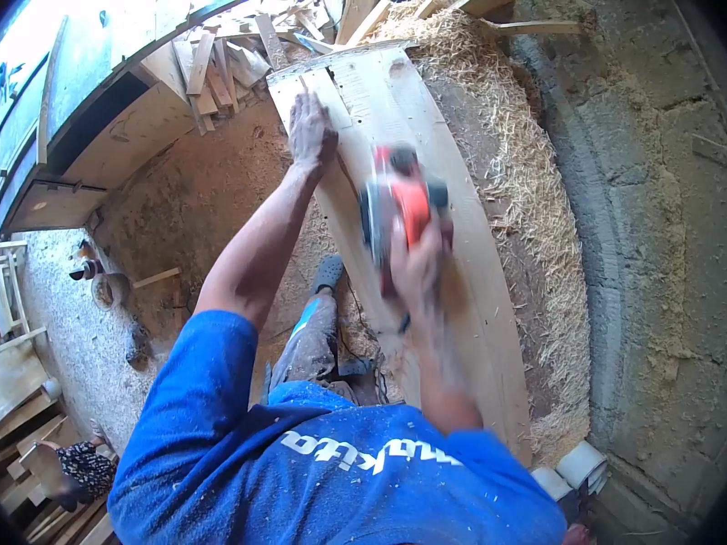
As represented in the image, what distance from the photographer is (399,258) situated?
0.373 meters

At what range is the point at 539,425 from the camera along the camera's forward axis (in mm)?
665

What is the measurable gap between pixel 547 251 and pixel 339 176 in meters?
0.524

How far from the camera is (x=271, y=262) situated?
1.050ft

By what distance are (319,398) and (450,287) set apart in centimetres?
36.0

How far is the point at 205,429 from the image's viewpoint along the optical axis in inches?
6.51

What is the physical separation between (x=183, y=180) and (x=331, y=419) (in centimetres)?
136.7

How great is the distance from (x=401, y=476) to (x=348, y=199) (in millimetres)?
429

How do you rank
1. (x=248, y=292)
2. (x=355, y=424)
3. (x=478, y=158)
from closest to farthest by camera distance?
(x=248, y=292) → (x=355, y=424) → (x=478, y=158)

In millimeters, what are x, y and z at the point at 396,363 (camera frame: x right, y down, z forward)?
(68, 187, 548)

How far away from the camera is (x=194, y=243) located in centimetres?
121.3

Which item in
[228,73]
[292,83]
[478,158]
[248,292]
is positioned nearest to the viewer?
[248,292]

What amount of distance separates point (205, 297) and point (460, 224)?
0.460 meters

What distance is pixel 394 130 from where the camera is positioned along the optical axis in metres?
0.485

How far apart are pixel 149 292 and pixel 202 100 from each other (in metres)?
1.057

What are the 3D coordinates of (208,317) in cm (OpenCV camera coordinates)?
(-14.6, 4.3, 23.2)

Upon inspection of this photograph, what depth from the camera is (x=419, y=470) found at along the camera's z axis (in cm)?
23.3

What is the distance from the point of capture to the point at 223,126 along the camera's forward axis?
1.106 meters

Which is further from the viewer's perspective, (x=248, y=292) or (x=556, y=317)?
(x=556, y=317)

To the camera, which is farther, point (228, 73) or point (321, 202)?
point (228, 73)

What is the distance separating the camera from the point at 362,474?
0.219 meters

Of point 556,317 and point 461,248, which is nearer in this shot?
point 461,248

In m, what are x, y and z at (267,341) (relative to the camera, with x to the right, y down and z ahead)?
(-0.483, 0.351, 1.328)
